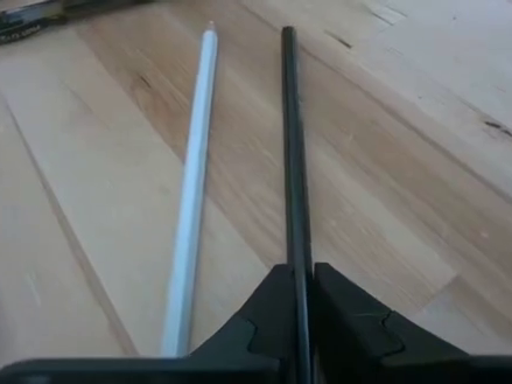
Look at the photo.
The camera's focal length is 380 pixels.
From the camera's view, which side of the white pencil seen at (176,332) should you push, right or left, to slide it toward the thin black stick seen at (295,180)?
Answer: left
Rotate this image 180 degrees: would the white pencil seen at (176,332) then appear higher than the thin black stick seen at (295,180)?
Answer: yes
